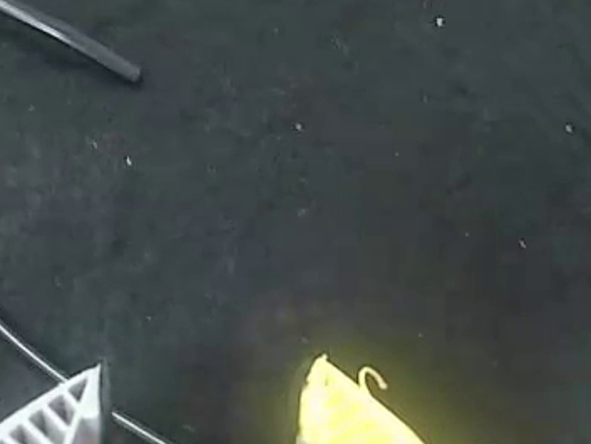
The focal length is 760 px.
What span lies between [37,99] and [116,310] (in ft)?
0.192

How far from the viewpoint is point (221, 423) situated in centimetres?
16.1

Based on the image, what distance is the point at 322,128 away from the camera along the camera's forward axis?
200 millimetres

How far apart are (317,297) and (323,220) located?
0.066ft

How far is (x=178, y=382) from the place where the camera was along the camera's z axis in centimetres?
16.3

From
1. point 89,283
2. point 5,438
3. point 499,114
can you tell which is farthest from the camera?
point 499,114

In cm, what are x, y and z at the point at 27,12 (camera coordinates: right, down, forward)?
(-6.7, -5.3, 18.8)

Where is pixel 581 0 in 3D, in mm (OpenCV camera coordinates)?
(80, -62, 237)

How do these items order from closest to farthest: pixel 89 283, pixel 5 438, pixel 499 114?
pixel 5 438
pixel 89 283
pixel 499 114

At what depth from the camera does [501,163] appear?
207 millimetres

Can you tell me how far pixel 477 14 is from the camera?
0.745 ft

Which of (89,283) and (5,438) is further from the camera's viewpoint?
(89,283)

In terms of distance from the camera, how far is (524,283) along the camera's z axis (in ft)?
0.633

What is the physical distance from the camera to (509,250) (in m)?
0.196

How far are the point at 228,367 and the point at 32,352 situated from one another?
1.69 inches

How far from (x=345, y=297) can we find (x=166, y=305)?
4.2 cm

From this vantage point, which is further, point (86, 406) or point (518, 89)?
point (518, 89)

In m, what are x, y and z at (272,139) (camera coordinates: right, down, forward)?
(-0.006, -0.021, 0.195)

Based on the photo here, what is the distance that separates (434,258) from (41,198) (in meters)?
0.095

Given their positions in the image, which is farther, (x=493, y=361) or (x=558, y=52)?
(x=558, y=52)

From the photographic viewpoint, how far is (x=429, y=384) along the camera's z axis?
17.6 cm

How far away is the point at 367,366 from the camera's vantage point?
0.573 feet

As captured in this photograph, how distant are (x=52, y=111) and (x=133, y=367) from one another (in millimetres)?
68
